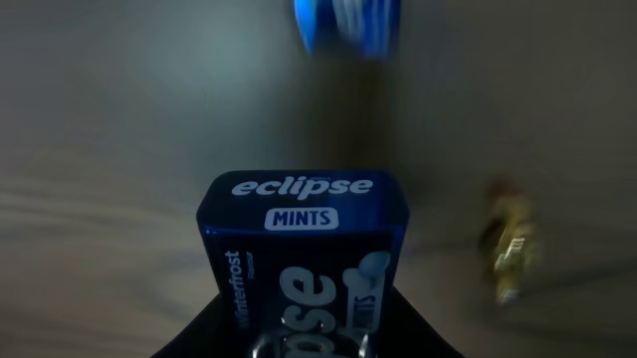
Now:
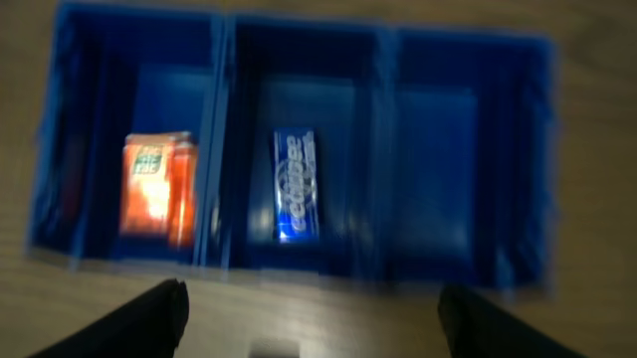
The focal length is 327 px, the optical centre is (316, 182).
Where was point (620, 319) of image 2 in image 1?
out of view
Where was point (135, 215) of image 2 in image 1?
out of view
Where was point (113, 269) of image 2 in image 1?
out of view
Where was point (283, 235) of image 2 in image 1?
out of view
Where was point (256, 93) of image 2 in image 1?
out of view
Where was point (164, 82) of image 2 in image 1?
out of view
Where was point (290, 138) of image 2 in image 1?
out of view
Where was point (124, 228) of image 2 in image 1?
out of view
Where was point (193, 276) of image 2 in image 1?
out of view
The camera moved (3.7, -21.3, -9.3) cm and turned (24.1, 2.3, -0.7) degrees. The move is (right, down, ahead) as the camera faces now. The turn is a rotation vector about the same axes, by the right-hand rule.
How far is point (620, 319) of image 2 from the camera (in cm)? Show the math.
In image 1: out of view, so can't triangulate
Estimated depth: about 26.4 cm
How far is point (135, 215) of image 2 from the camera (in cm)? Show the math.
In image 1: out of view, so can't triangulate
Estimated depth: about 22.9 cm
